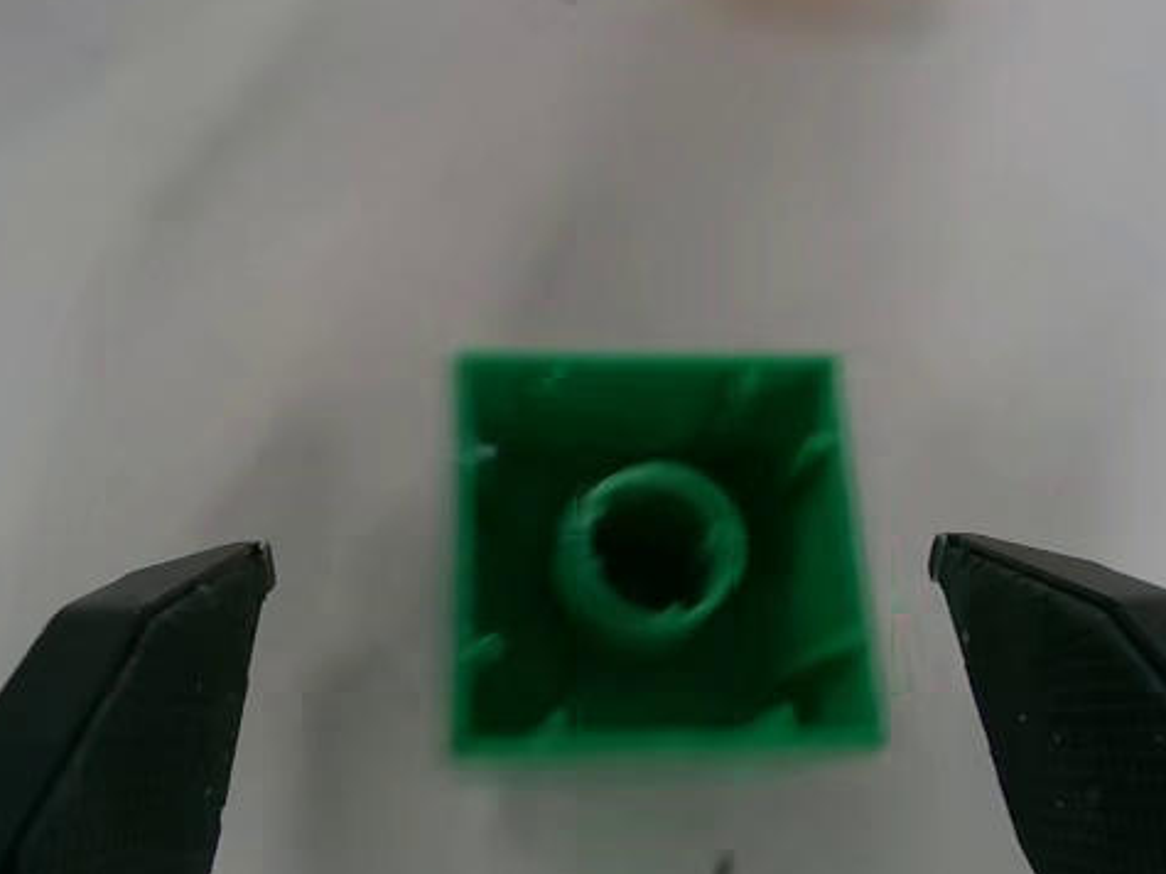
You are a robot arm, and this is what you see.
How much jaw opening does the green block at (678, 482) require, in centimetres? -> 4 cm
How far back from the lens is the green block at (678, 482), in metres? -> 0.10 m
